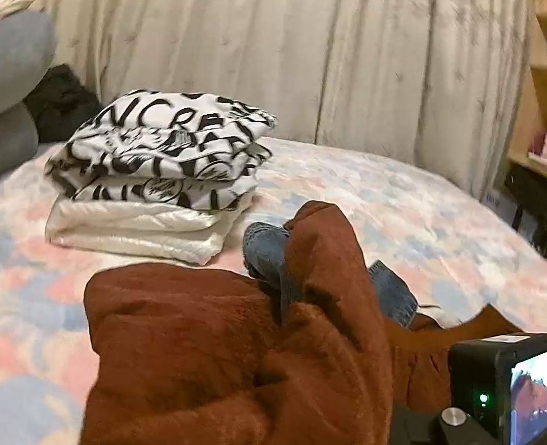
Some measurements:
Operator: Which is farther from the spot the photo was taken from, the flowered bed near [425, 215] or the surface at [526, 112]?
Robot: The surface at [526, 112] sits farther back.
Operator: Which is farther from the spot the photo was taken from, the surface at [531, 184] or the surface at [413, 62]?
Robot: The surface at [413, 62] sits farther back.
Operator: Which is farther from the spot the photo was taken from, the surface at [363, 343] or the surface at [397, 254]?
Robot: The surface at [397, 254] sits farther back.
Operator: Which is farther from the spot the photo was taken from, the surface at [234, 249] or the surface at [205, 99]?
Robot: The surface at [205, 99] sits farther back.
